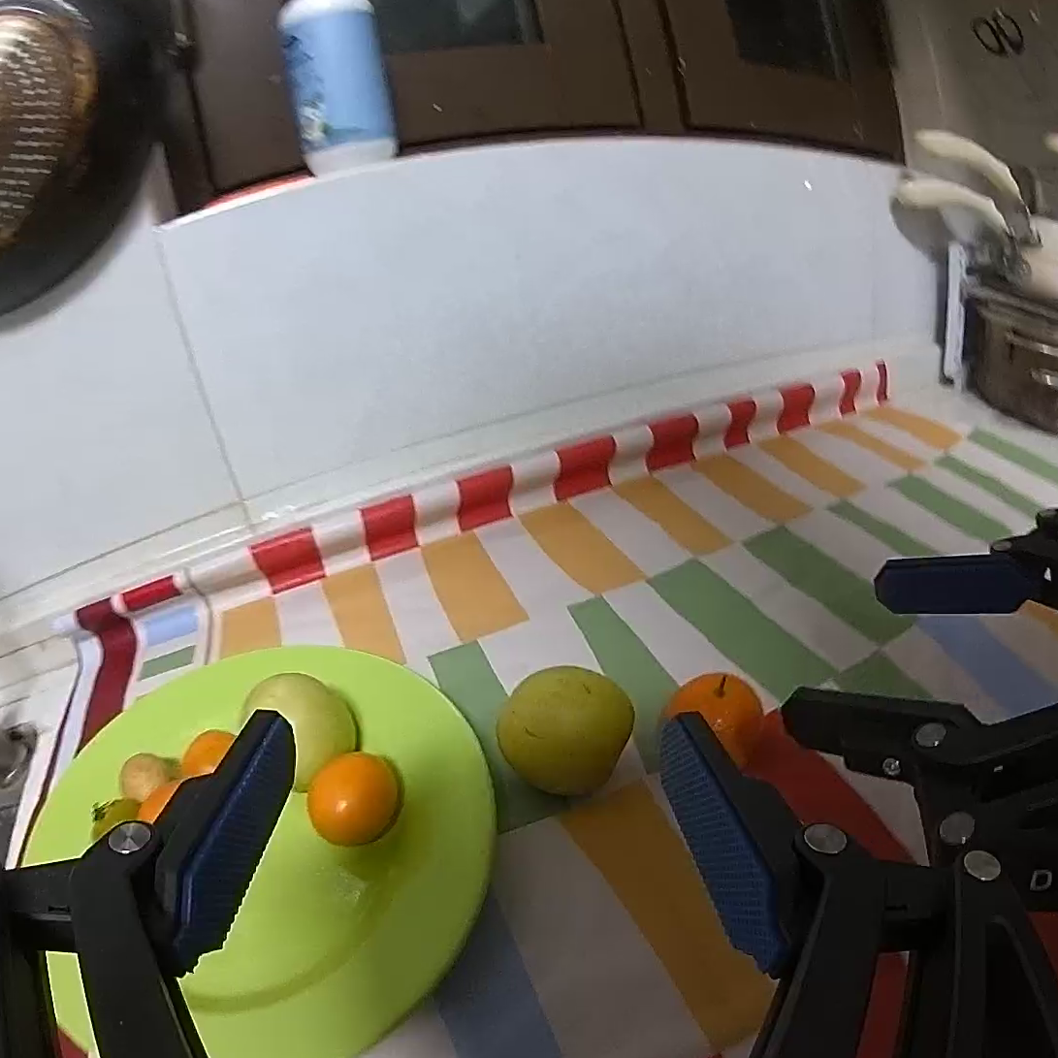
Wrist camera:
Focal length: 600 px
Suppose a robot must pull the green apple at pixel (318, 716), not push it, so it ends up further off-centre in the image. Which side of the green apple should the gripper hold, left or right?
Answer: left
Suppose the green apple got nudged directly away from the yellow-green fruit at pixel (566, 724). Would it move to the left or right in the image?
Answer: left
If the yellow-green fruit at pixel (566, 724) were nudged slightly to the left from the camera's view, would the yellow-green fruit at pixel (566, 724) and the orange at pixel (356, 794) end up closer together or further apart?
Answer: closer together
